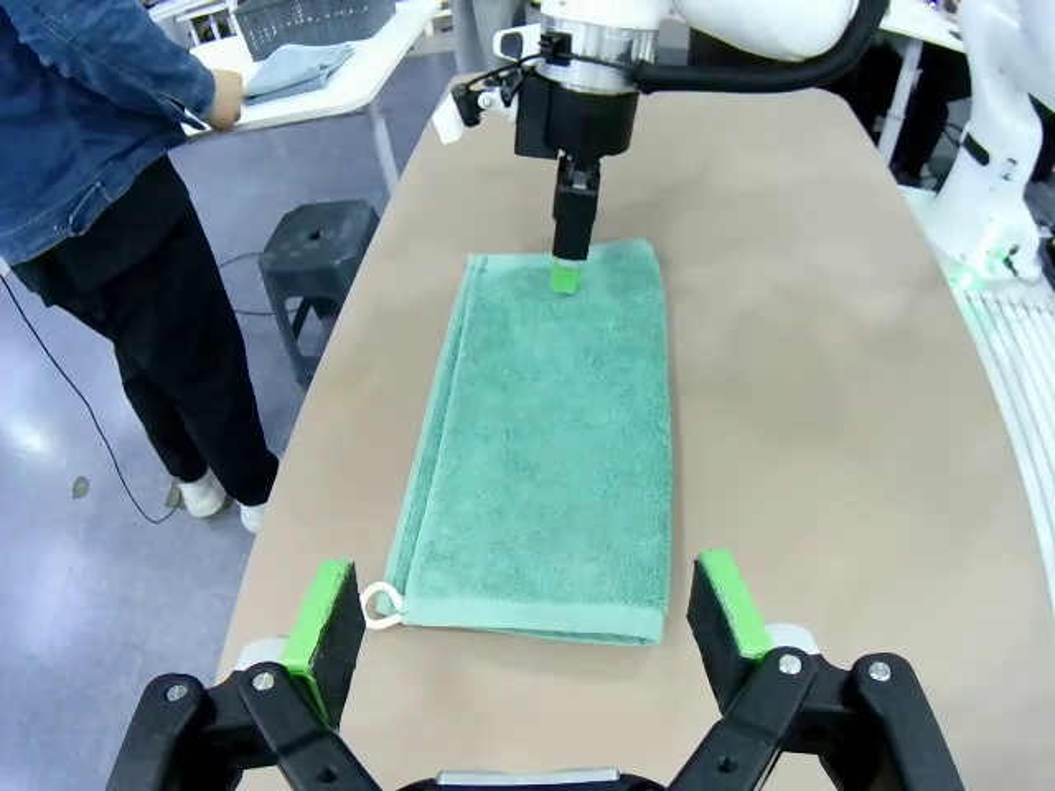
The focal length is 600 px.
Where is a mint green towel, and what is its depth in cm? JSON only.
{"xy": [536, 514], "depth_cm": 39.3}
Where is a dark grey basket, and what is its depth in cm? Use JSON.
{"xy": [272, 23], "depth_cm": 94.6}
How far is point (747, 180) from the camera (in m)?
0.603
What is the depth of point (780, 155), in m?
0.633
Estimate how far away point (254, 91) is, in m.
0.846
